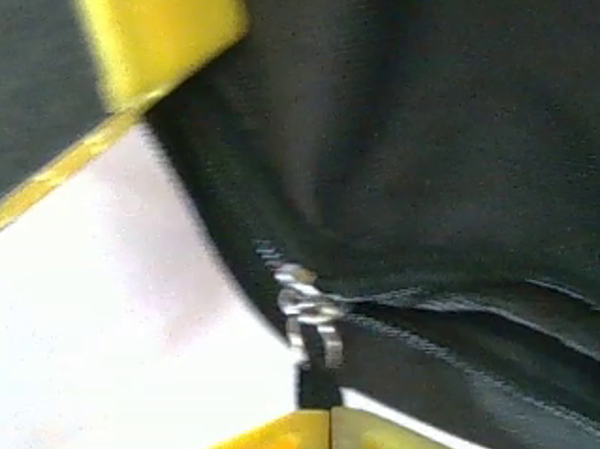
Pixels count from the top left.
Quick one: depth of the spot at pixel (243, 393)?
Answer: 28.6 centimeters
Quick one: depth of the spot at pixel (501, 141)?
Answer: 15.8 centimeters
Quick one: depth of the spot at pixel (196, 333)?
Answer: 29.5 centimeters
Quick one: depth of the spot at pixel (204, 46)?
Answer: 13.9 centimeters
